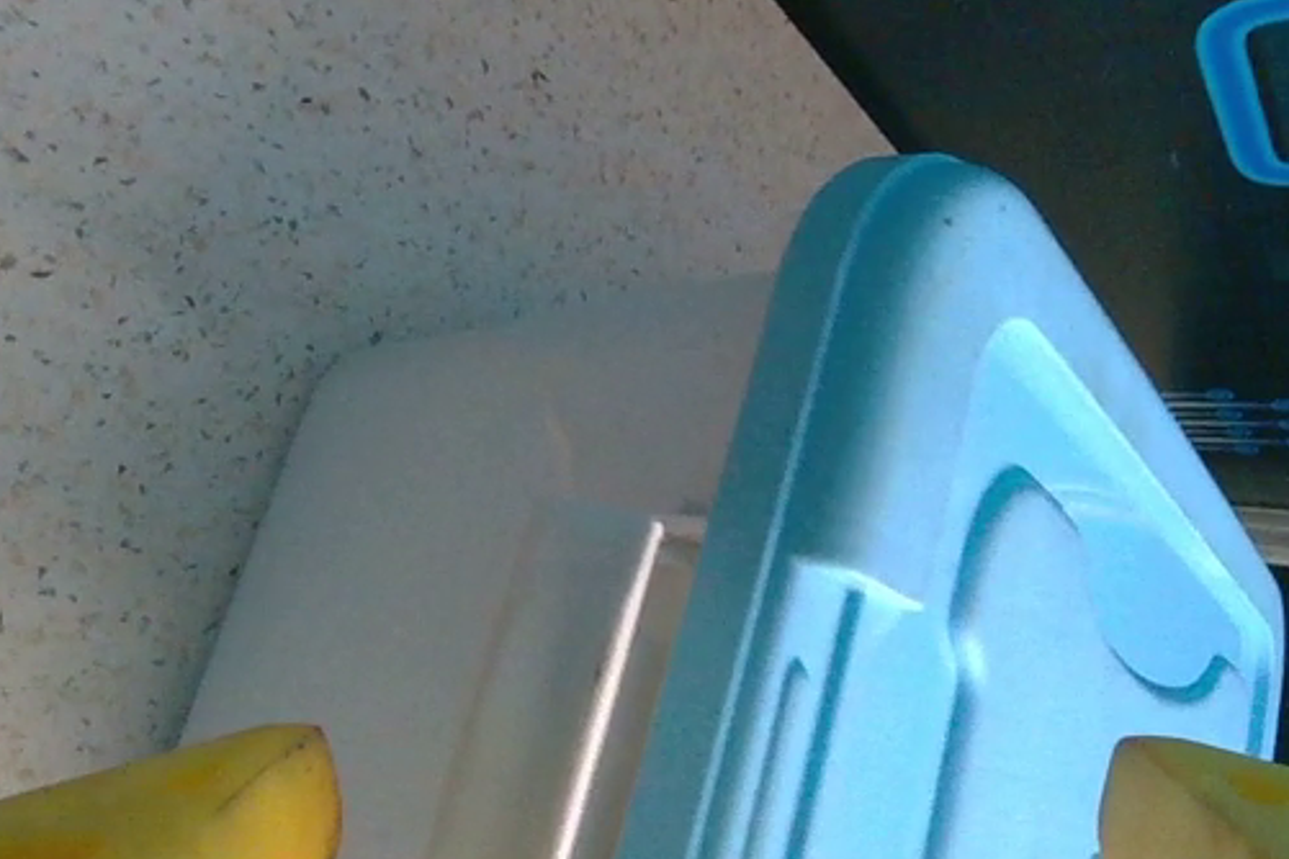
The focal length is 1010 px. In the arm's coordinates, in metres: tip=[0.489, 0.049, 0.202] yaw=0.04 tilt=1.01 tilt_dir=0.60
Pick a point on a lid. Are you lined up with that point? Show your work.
Lid: at (973, 579)
Spot straight below the gripper: (6, 575)
Gap right in the image ~ 0.073 m
Gap up in the image ~ 0.008 m
Image right, in the arm's axes = (cos(yaw), sin(yaw)) = (cos(0.04), sin(0.04)) = (0.999, 0.040)
Image up, in the arm's axes = (-sin(yaw), cos(yaw)) = (-0.040, 0.999)
Move = gap right * image right + gap up * image up = 0.073 * (0.999, 0.040) + 0.008 * (-0.040, 0.999) = (0.073, 0.011) m
New position = tip + move = (0.489, 0.049) + (0.073, 0.011) = (0.562, 0.060) m
Distance to move = sqrt(0.073**2 + 0.011**2) = 0.074 m
Lined up (within 0.02 m)? 0.074 >= 0.02, so no
